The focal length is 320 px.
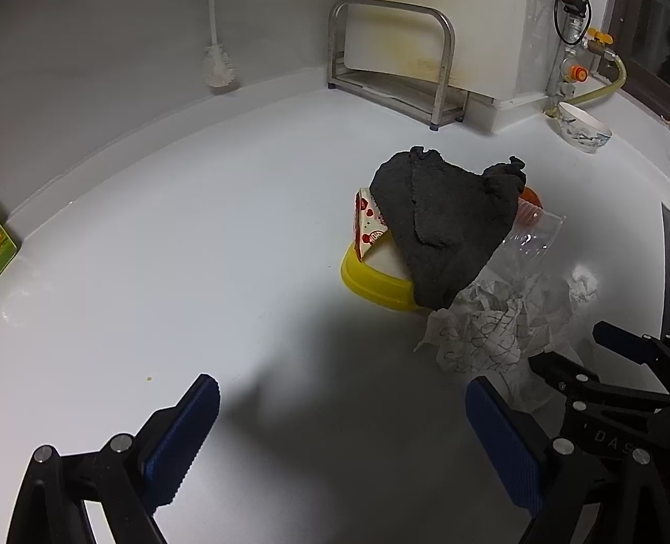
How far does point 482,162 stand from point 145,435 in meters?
0.397

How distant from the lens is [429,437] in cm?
15.4

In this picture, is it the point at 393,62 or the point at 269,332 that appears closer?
the point at 269,332

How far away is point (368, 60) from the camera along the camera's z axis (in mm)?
397

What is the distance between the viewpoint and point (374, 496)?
0.439ft

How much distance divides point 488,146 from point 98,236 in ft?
1.557

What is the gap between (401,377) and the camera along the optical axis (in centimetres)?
17.7

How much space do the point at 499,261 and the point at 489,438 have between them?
0.597 ft

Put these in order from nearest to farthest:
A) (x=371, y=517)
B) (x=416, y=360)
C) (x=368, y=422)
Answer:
(x=371, y=517) → (x=368, y=422) → (x=416, y=360)

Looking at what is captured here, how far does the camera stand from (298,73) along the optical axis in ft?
1.408

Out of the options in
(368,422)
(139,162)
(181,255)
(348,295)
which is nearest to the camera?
(368,422)

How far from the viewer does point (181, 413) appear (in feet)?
0.264

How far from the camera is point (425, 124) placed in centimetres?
39.1

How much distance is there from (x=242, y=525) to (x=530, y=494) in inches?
5.58

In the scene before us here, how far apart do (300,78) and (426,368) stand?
460 millimetres

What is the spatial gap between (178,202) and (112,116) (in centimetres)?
17.5

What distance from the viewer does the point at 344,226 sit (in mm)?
256

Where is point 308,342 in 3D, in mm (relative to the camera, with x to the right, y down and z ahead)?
(-16, 43, 192)

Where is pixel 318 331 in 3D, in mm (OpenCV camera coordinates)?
(-10, 37, 196)

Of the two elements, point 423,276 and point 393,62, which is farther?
point 393,62

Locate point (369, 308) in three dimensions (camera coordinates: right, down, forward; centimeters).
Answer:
(2.3, 2.4, 20.7)

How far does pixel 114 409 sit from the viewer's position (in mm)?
155

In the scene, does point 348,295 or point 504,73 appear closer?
point 348,295
